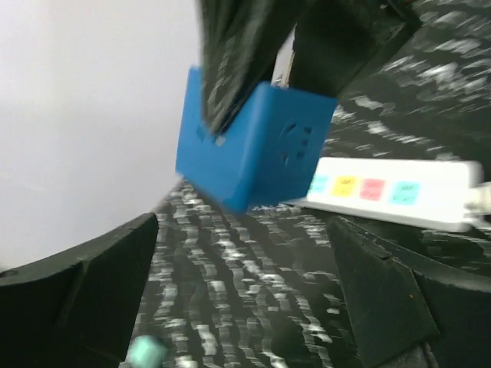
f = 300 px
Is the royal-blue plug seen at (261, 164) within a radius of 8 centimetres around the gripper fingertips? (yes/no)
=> yes
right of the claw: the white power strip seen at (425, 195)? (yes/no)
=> yes
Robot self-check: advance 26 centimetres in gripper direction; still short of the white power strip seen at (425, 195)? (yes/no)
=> no
